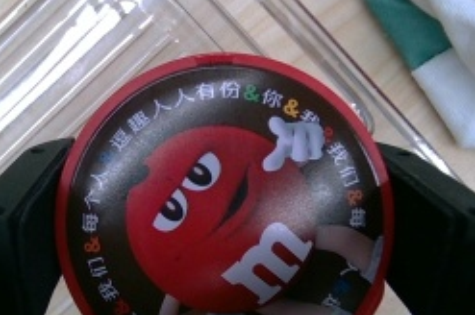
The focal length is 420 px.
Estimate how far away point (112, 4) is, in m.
0.169
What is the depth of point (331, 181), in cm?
7.9
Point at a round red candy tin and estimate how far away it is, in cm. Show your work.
Position in the image: (224, 214)
Edges: (56, 221), (391, 221)
Apparent size = 391 - 56 = 335 px
Real size ~ 6.4 cm
Depth = focal length * real size / apparent size = 420 * 6.4 / 335 = 8.0 cm
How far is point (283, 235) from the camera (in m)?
0.079
